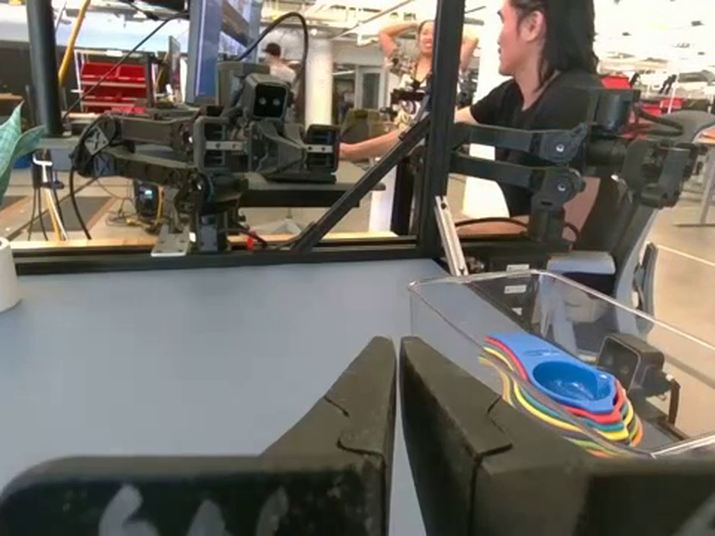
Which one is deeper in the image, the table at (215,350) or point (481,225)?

Point (481,225) sits farther back.

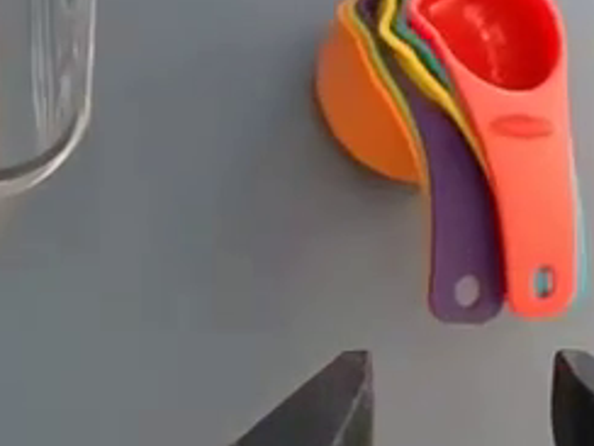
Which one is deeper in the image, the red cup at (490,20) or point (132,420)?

The red cup at (490,20) sits farther back.

